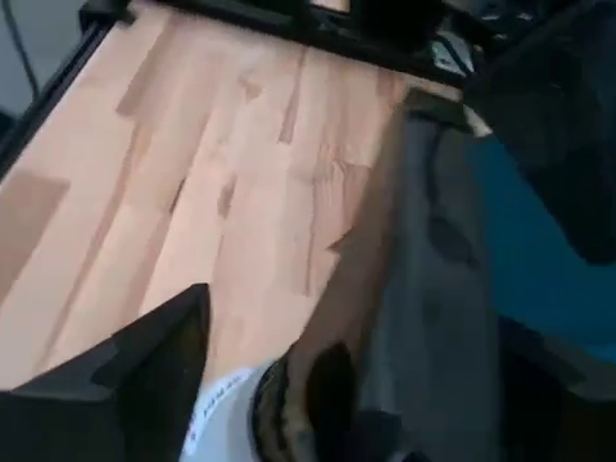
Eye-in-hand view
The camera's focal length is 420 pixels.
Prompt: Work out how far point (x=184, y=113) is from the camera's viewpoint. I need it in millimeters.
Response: Estimated at 415 millimeters.

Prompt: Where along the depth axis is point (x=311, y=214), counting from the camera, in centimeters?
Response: Approximately 38.1 centimeters.

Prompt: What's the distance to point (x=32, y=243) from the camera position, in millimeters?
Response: 295 millimeters from the camera.

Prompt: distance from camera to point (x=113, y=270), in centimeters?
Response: The camera is 30.1 centimeters from point (x=113, y=270).

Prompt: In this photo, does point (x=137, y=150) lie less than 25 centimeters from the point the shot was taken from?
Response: Nope.

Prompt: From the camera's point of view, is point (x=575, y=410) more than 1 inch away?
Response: Yep.

